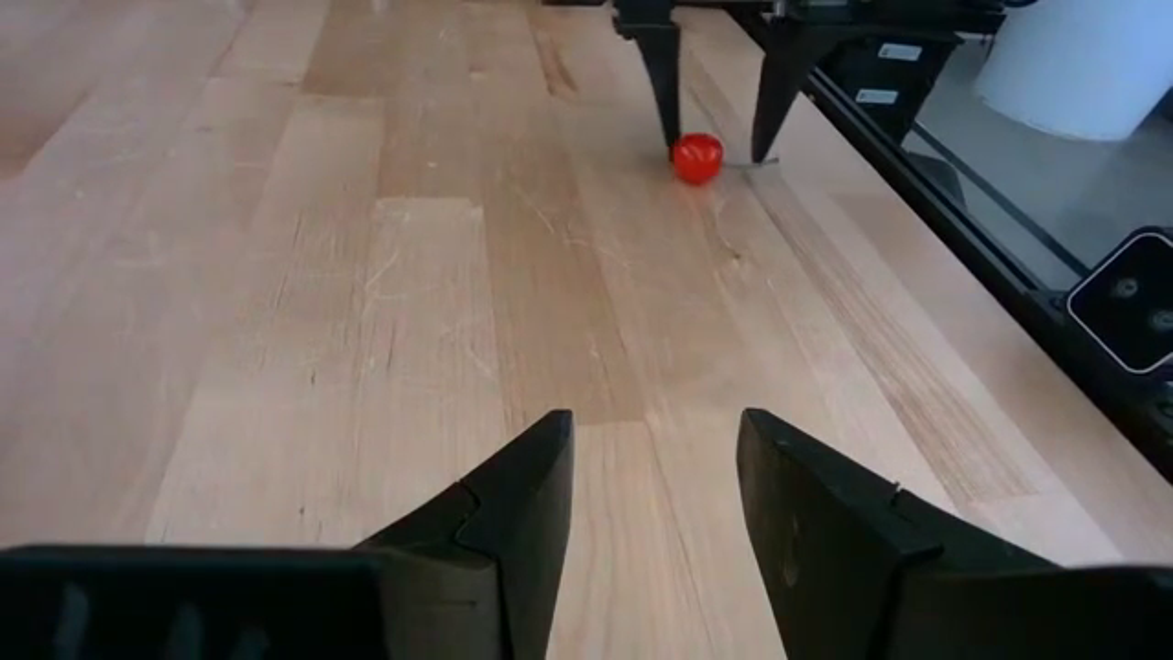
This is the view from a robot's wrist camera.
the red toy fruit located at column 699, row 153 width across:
2.6 cm
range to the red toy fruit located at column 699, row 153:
30.2 cm
